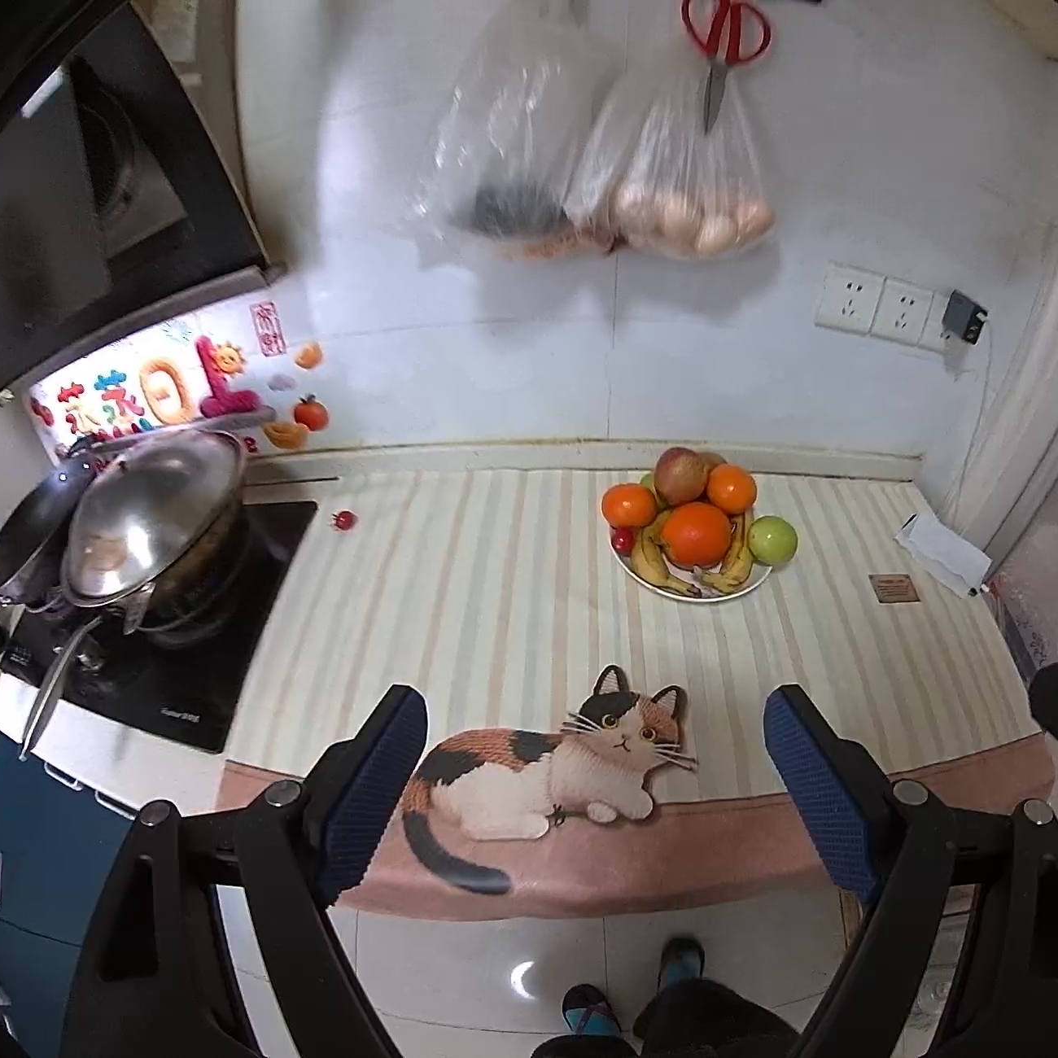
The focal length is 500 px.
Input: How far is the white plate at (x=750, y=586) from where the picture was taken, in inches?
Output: ~21.2 inches
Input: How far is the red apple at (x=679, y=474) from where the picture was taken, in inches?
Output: ~21.4 inches
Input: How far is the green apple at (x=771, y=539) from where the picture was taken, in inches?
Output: ~21.1 inches
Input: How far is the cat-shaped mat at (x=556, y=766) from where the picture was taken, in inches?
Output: ~16.9 inches
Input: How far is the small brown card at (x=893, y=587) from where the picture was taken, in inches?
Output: ~22.8 inches
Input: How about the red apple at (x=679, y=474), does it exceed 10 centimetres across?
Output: No
